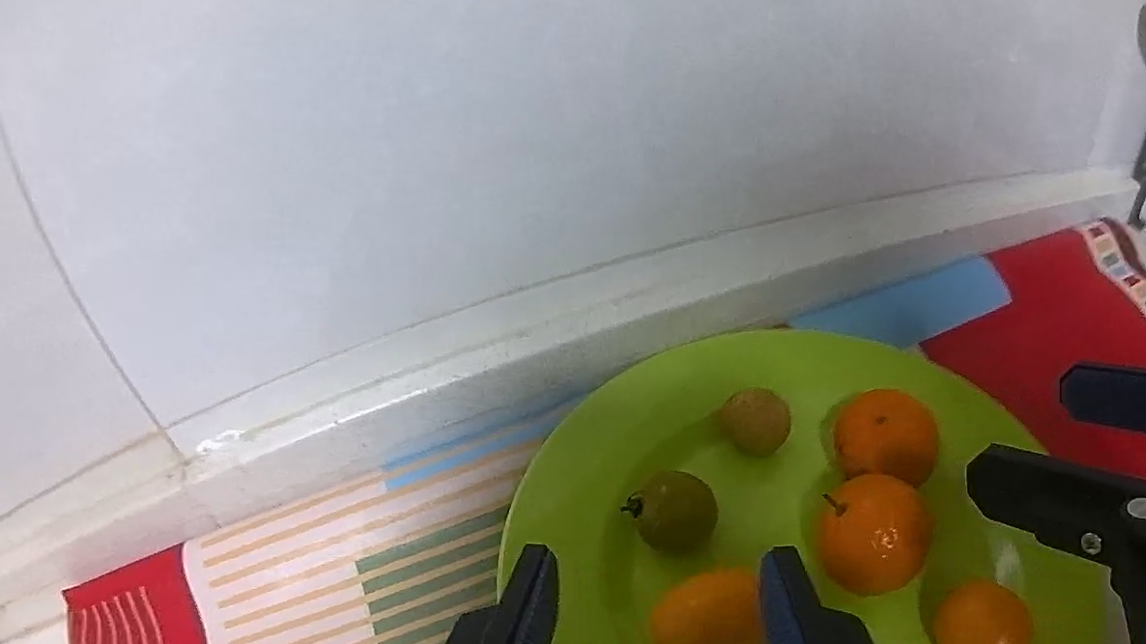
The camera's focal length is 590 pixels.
| the brownish fruit located at (755, 421) grip opening | 2.7 cm. |
| the dark green fruit located at (673, 510) grasp width | 2.8 cm. |
| farther target (the brownish fruit located at (755, 421), the dark green fruit located at (673, 510)) | The brownish fruit. |
| the lime green plate compared to the orange, nearer | The orange. |
